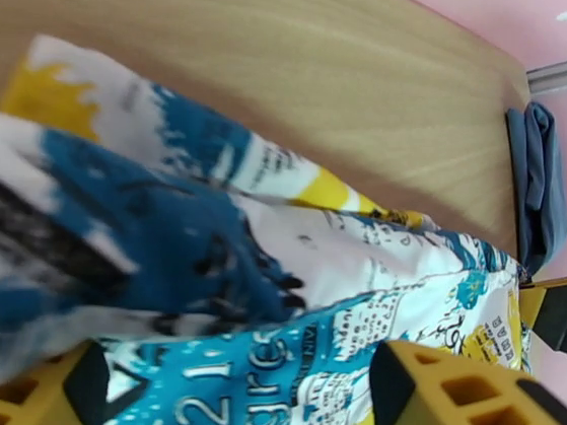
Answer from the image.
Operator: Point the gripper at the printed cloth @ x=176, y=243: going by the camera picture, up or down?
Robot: up
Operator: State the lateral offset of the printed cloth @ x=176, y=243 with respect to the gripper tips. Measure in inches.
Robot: left: 0.5 inches
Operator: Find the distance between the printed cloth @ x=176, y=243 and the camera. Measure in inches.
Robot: approximately 3.3 inches
